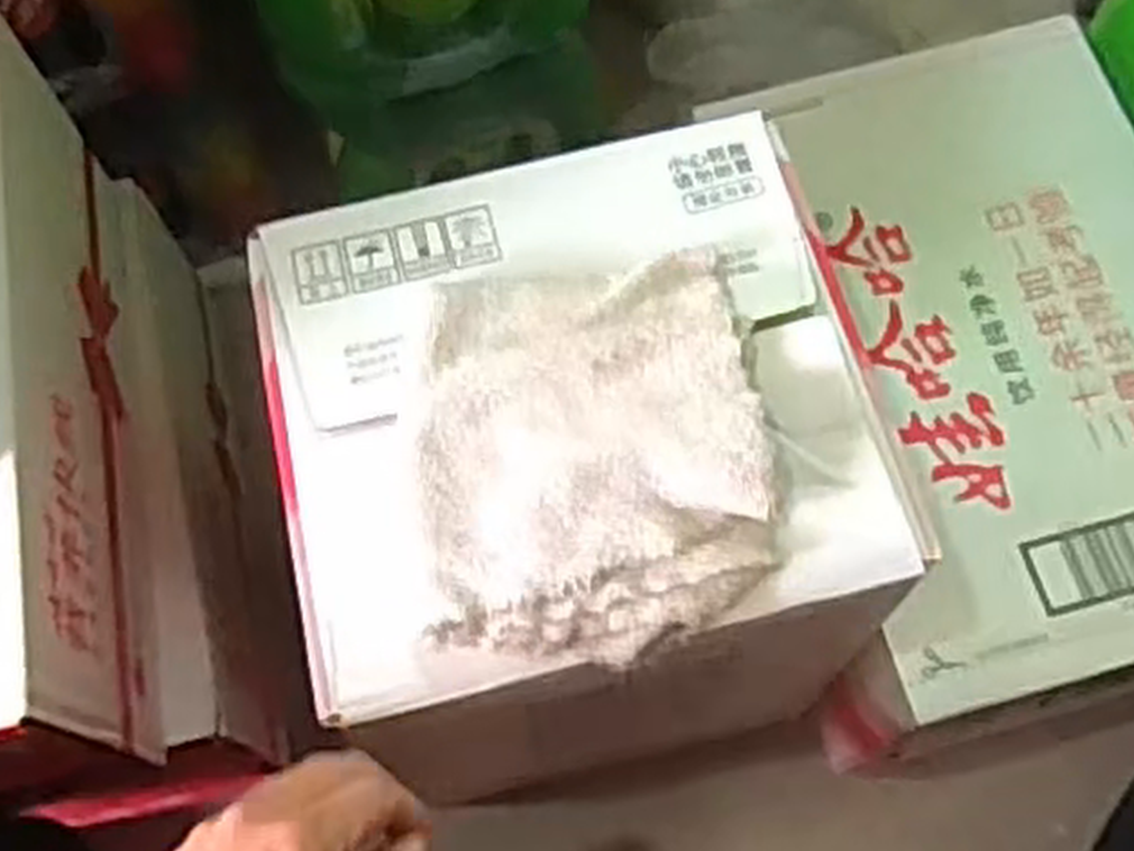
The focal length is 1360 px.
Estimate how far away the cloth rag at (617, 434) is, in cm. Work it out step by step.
Edges: (601, 273), (601, 668)
Physical size ≈ 16.1 cm
Size in pixels = 668 − 273 = 395 px
Depth = focal length × physical size / size in pixels = 1360 × 16.1 / 395 = 55.4 cm
